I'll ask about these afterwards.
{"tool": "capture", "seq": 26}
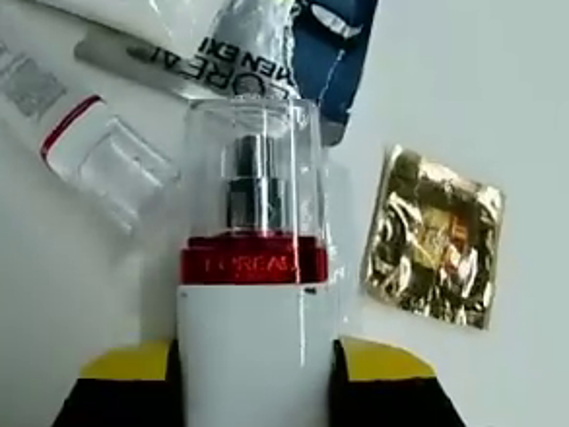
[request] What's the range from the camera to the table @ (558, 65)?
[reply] around 21.3 cm
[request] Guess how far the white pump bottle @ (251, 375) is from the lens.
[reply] around 9.0 cm
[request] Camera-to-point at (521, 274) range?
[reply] around 16.9 cm
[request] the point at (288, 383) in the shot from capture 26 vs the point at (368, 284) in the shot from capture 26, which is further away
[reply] the point at (368, 284) in the shot from capture 26
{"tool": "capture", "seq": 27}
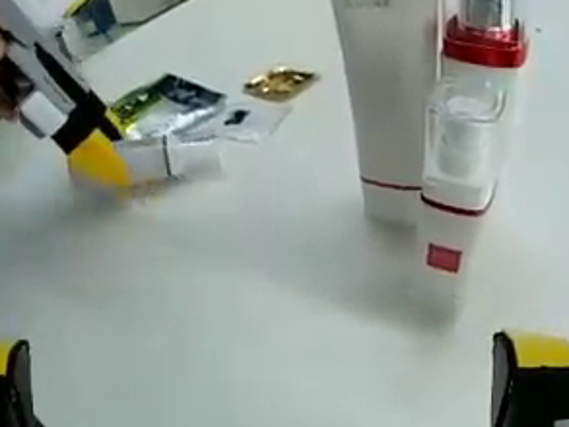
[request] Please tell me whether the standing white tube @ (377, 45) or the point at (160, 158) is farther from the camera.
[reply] the point at (160, 158)
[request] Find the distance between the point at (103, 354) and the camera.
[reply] around 22.1 cm
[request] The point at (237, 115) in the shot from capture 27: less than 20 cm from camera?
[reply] no
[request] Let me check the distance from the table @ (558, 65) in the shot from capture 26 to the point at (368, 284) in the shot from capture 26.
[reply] around 20.0 cm
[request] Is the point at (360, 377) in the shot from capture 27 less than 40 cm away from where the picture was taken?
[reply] yes
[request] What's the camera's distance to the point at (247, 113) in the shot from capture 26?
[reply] around 10.6 cm
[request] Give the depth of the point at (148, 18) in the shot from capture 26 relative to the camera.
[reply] around 14.5 cm
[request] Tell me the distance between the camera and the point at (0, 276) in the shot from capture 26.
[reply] around 12.4 cm
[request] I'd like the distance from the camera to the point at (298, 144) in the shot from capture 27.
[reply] around 33.7 cm
